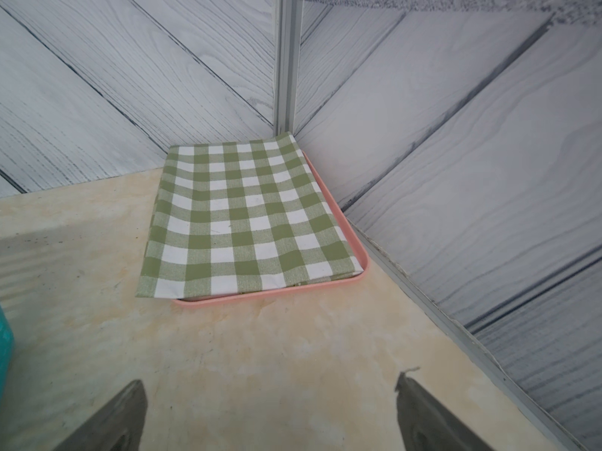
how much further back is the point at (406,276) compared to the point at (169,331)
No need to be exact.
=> 15 centimeters.
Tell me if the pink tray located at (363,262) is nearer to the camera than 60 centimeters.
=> Yes.
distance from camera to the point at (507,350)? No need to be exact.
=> 27 centimeters.
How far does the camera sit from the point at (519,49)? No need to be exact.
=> 22 centimeters.
